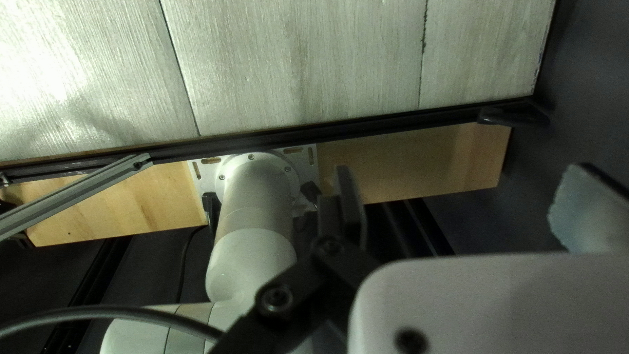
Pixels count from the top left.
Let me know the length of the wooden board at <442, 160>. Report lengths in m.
0.28 m
